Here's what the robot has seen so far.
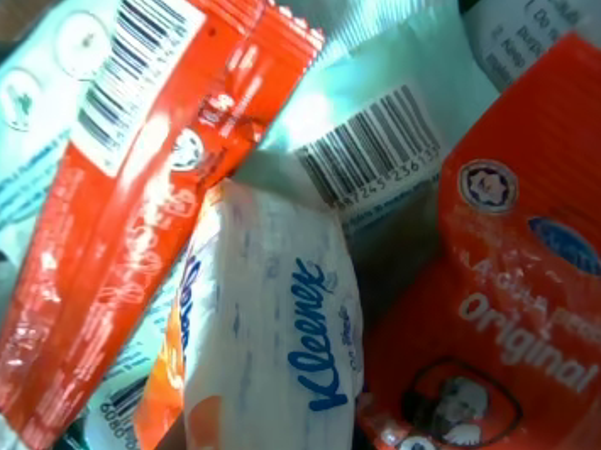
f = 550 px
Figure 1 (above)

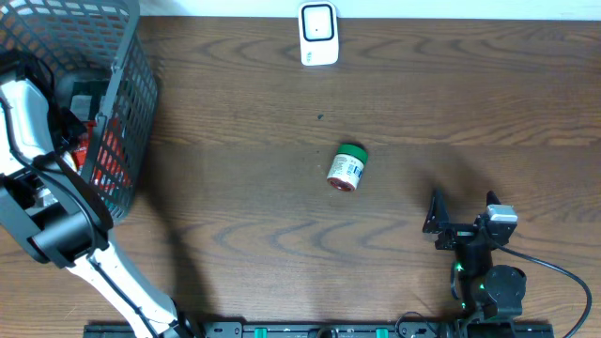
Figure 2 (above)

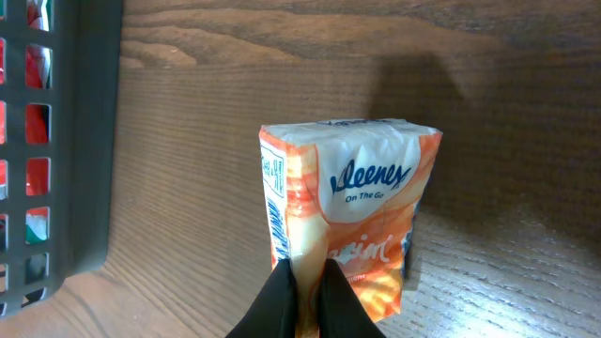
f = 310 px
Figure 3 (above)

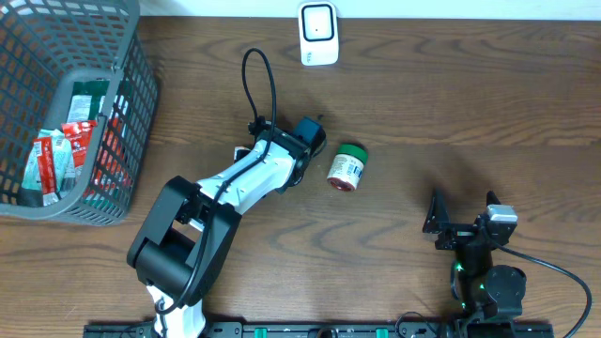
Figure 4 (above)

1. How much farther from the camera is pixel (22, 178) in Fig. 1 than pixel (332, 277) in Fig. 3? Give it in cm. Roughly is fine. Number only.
3
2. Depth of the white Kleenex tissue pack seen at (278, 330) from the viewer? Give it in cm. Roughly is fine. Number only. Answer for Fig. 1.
7
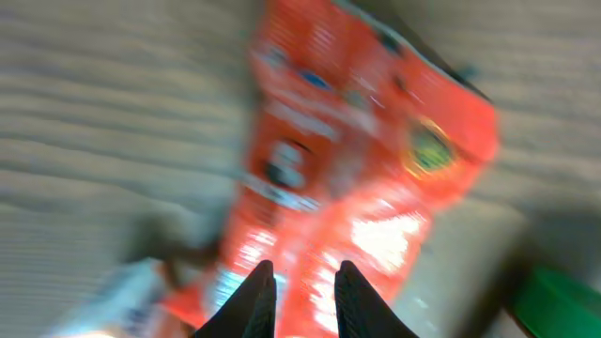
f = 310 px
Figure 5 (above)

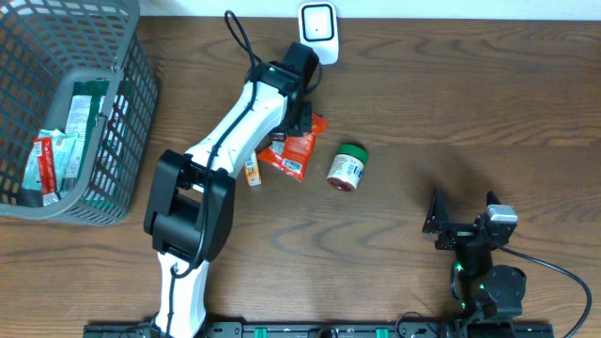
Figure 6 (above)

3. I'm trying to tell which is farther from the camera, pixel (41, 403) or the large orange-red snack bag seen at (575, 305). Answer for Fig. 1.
pixel (41, 403)
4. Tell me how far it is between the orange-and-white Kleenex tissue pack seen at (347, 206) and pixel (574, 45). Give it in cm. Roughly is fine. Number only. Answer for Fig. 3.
8
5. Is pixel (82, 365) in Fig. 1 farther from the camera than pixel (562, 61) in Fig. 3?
Yes.
